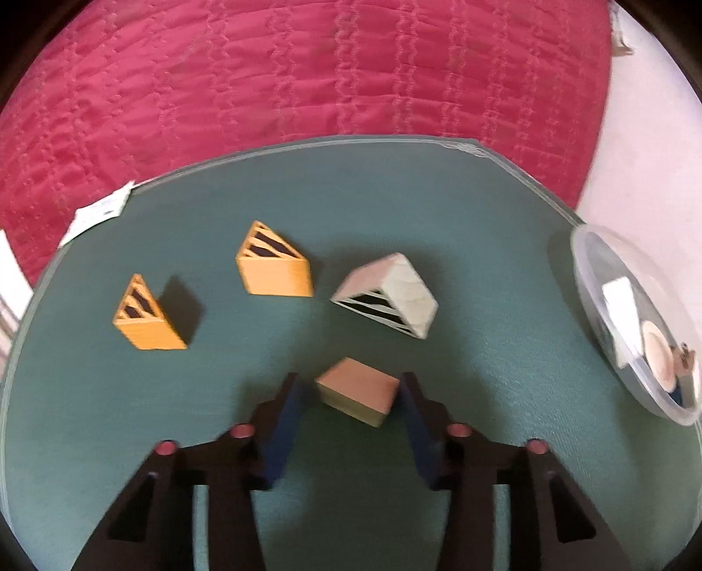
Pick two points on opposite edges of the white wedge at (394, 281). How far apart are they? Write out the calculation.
Actual size ≈ 3.9 cm
Edge pixels: (377, 321), (405, 256)
Size in the image = √((405 − 377)² + (321 − 256)²) = 71 px
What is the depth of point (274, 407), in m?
0.089
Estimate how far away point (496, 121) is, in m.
0.402
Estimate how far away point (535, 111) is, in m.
0.380
